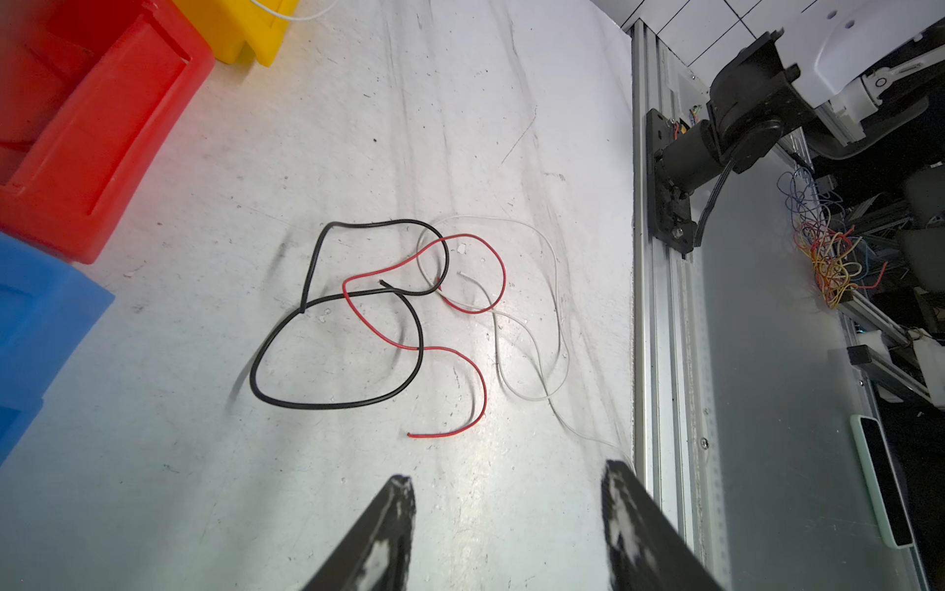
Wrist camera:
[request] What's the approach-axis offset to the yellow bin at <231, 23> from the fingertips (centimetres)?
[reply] It's 14.7 centimetres.
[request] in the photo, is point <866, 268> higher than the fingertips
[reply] Yes.
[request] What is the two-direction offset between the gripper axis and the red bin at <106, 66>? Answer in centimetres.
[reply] It's 15.4 centimetres left and 10.5 centimetres up in the gripper's frame.
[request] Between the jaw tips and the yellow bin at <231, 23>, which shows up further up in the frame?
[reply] In the frame, the yellow bin at <231, 23> appears further up.
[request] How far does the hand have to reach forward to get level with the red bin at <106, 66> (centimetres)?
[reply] About 9.7 centimetres.
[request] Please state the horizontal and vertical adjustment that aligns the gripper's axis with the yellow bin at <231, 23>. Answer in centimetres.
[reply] Go 13.1 centimetres left and 12.8 centimetres up.
